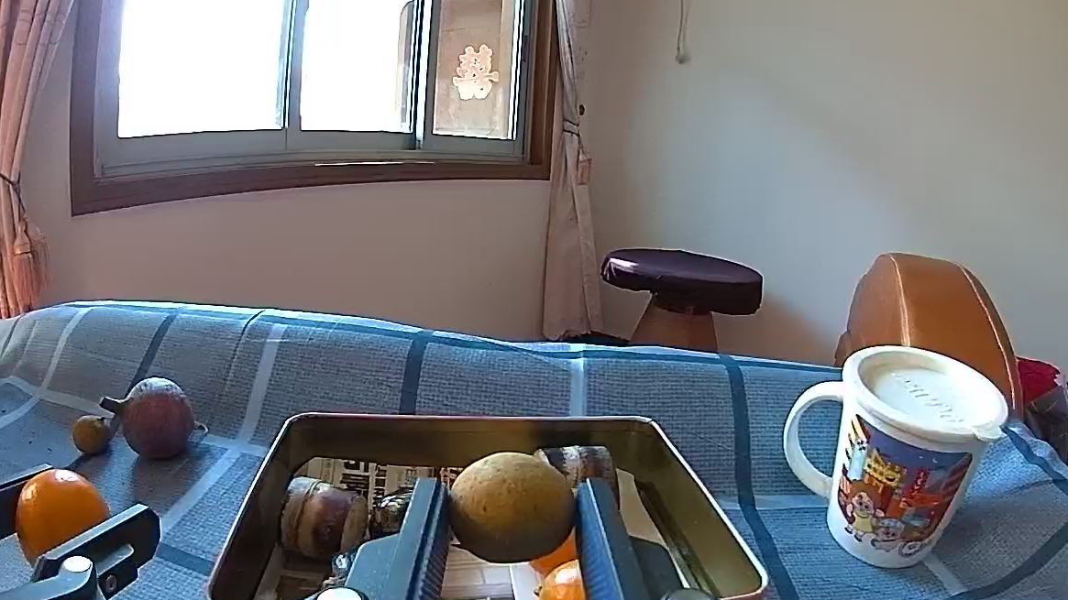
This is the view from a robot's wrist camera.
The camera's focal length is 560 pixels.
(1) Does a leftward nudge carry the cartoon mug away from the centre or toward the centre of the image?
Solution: toward the centre
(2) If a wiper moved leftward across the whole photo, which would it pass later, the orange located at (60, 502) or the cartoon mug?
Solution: the orange
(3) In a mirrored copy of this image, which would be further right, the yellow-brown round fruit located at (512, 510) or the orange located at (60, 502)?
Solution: the orange
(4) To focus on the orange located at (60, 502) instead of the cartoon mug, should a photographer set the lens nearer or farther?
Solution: nearer
